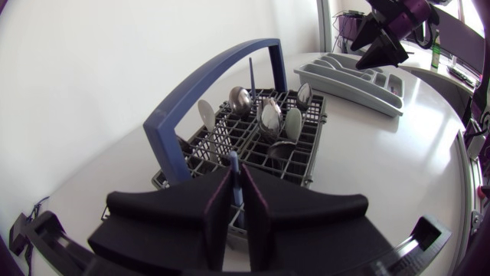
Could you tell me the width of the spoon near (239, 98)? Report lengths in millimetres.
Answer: Approx. 30 millimetres.
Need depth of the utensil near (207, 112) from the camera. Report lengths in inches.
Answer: Approx. 8.3 inches.
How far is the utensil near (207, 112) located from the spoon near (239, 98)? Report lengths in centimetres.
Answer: Approx. 4.3 centimetres.
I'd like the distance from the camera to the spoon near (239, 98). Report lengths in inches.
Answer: Approx. 8.5 inches.
